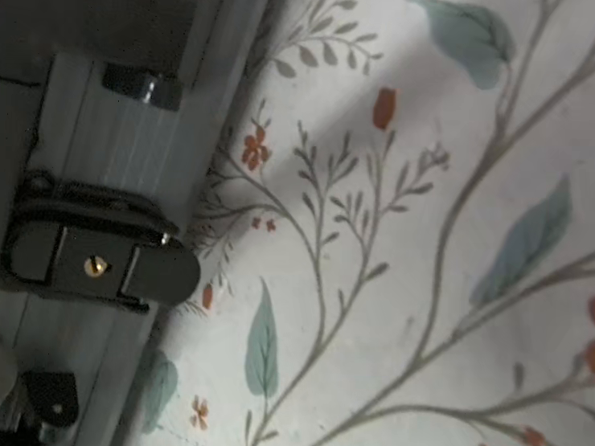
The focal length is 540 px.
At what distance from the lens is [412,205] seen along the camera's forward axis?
0.143 metres

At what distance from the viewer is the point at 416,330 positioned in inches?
5.48

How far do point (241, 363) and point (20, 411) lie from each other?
70 mm

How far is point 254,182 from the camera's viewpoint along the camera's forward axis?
18.1cm

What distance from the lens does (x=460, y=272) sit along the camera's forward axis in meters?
0.134

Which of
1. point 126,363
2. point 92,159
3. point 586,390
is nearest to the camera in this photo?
point 586,390

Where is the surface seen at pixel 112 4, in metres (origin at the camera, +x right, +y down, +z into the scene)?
(-0.039, -0.044, 0.108)

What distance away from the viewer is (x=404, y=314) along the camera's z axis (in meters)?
0.141

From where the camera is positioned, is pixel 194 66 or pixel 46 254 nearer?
pixel 46 254

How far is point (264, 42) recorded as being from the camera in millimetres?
183

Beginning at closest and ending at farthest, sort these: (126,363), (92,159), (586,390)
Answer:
1. (586,390)
2. (92,159)
3. (126,363)

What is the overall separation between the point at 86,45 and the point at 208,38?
0.047 m

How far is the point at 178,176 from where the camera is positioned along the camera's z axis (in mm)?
159

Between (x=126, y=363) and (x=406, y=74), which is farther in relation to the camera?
(x=126, y=363)

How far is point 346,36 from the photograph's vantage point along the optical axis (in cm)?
16.1

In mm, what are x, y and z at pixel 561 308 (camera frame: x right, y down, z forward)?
(48, 15, 120)

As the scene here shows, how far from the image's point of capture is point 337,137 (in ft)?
0.522

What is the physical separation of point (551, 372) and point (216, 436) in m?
0.104

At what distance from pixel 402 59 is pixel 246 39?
0.043 m

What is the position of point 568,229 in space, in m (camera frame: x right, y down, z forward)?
(0.049, 0.001, 0.121)

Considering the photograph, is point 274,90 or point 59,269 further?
point 274,90

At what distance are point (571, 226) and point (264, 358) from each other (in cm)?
8.7
